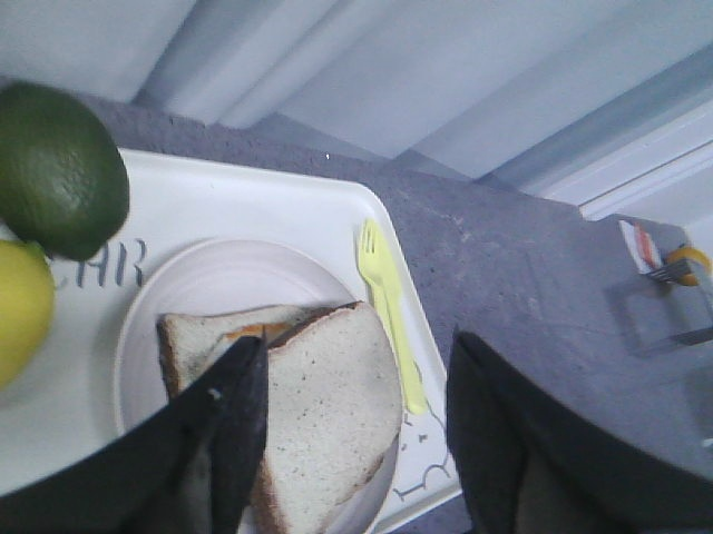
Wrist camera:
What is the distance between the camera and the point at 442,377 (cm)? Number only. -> 45.8
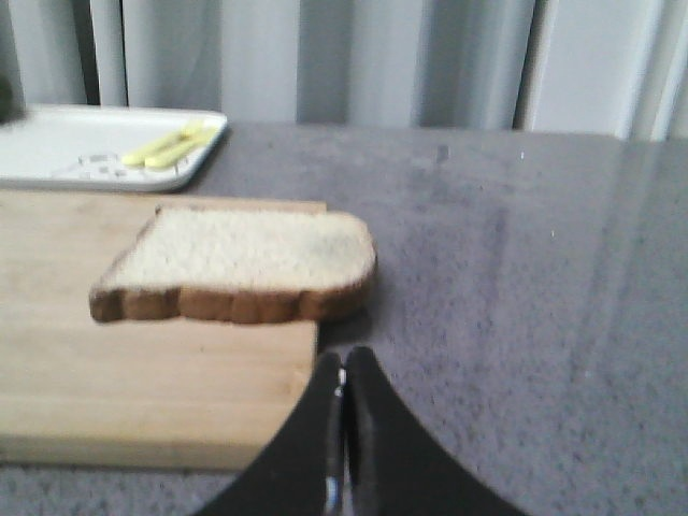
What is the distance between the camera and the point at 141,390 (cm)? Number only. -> 21.5
